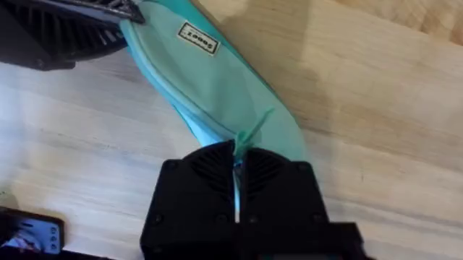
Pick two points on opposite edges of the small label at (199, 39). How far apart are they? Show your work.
Physical size: about 3.3 cm
Endpoints: (181, 28), (217, 50)
Size in pixels = sqrt((217 - 181)^2 + (50 - 28)^2) = 42 px
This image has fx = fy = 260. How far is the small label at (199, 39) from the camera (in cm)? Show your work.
Distance from the camera = focal length * physical size / size in pixels = 260 * 3.3 / 42 = 20.4 cm
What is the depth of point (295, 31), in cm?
26.3
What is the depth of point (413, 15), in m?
0.256
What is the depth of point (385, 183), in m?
0.355
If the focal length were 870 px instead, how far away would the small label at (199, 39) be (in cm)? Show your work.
Distance from the camera = focal length * physical size / size in pixels = 870 * 3.3 / 42 = 68.4 cm
